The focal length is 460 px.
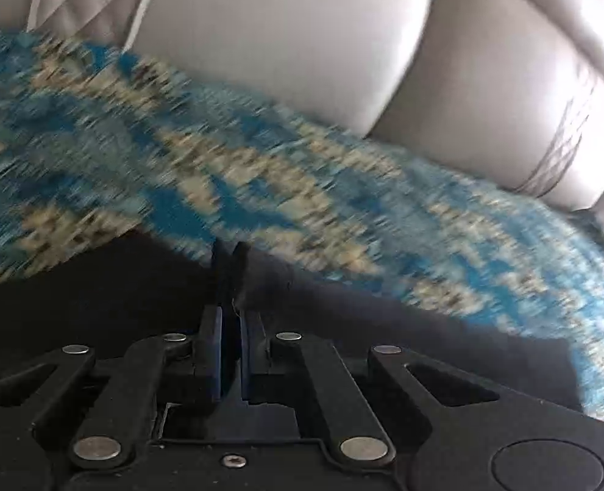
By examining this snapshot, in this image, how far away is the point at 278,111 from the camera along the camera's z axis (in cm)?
37.1

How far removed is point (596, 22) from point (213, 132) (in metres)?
0.60

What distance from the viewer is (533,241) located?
0.46 metres

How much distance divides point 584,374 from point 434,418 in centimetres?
36.2

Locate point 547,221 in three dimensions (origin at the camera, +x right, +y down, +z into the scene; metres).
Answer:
(0.342, -0.027, 0.568)

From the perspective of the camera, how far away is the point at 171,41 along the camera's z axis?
0.31 meters

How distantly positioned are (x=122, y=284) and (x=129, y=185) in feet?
0.27

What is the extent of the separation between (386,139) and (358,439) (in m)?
0.45

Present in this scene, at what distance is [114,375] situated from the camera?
0.08 metres

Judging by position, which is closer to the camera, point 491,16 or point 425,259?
point 425,259

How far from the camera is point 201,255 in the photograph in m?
0.21

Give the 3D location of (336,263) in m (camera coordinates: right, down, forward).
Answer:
(0.019, 0.010, 0.257)

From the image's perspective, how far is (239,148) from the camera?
29.6 cm

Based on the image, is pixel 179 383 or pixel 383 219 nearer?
pixel 179 383

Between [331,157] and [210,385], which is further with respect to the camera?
[331,157]

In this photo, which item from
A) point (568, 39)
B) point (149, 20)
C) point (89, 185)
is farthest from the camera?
point (568, 39)

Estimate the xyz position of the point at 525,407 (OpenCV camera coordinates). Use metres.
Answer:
(0.041, 0.029, 0.072)

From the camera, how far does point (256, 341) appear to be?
4.44 inches

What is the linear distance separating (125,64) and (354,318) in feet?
0.80

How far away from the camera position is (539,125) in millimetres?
537

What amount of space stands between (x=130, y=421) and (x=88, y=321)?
87 mm

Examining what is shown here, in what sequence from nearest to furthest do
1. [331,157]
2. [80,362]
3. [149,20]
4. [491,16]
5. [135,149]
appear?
1. [80,362]
2. [135,149]
3. [149,20]
4. [331,157]
5. [491,16]

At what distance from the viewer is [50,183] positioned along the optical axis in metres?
0.19
